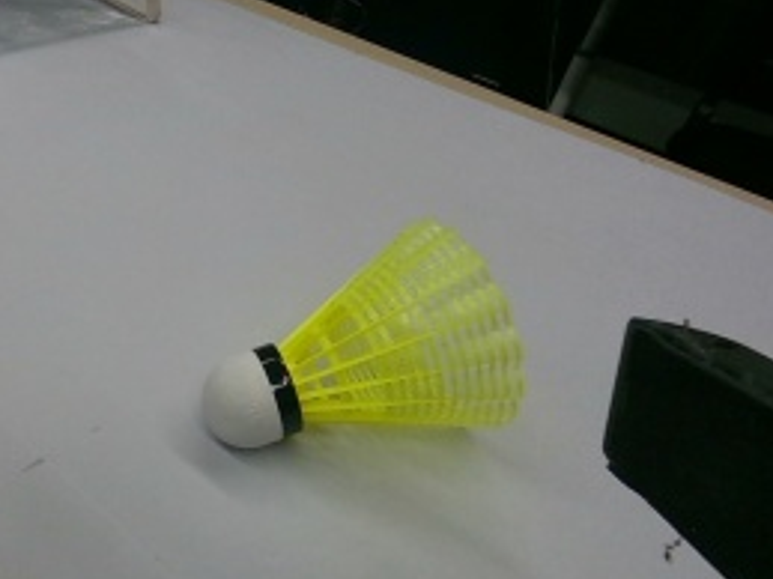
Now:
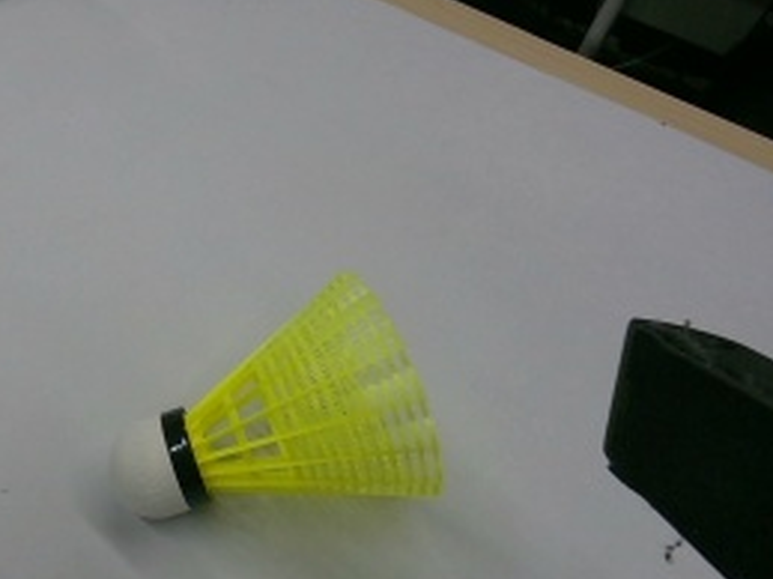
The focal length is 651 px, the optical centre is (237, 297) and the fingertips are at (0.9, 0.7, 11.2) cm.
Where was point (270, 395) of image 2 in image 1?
[359, 319]
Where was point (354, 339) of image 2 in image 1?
[436, 264]
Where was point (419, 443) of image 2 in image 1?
[503, 351]
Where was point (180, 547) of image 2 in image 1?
[266, 477]
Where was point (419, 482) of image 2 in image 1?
[500, 394]
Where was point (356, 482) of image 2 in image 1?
[443, 398]
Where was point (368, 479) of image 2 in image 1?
[454, 393]
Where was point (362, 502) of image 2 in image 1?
[433, 438]
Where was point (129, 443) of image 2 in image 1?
[229, 367]
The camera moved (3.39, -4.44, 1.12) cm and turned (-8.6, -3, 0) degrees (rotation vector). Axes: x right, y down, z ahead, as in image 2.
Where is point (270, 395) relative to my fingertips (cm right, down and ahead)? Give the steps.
In image 1: (359, 319)
Lens distortion: small
With the camera's turn undone = (359, 319) rotated by (8.6, 3, 0) degrees = (396, 221)
Disparity in y = 221 - 395 = -174 px
Pixels from centre = 221 - 297 = -76 px
Depth = (focal length * move down - pixels from centre * move ahead) / disparity = (651 * (-4.44) - (-76) * 1.12) / (-174) = (-2890.44 - (-85.12)) / (-174) = -2805.32 / (-174) = 16.1 cm
Right of the camera = (x - centre x) * depth / focal length = (270 - 237) * 16.1 / 651 = 0.8 cm
Down from the camera = (y - centre y) * depth / focal length = (395 - 297) * 16.1 / 651 = 2.4 cm
From the fingertips = (right, down, depth) - fingertips = (0.8, 2.4, 16.1) - (0.9, 0.7, 11.2) = (-0.1, 1.7, 4.9) cm
Between the fingers? no
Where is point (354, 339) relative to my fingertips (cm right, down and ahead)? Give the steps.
In image 1: (436, 264)
Lens distortion: small
With the camera's turn undone = (436, 264) rotated by (8.6, 3, 0) degrees = (478, 163)
Disparity in y = 163 - 339 = -176 px
Pixels from centre = 163 - 297 = -134 px
Depth = (focal length * move down - pixels from centre * move ahead) / disparity = (651 * (-4.44) - (-134) * 1.12) / (-176) = (-2890.44 - (-150.08)) / (-176) = -2740.36 / (-176) = 15.6 cm
Right of the camera = (x - centre x) * depth / focal length = (354 - 237) * 15.6 / 651 = 2.8 cm
Down from the camera = (y - centre y) * depth / focal length = (339 - 297) * 15.6 / 651 = 1.0 cm
From the fingertips = (right, down, depth) - fingertips = (2.8, 1.0, 15.6) - (0.9, 0.7, 11.2) = (1.9, 0.3, 4.4) cm
Between the fingers? no
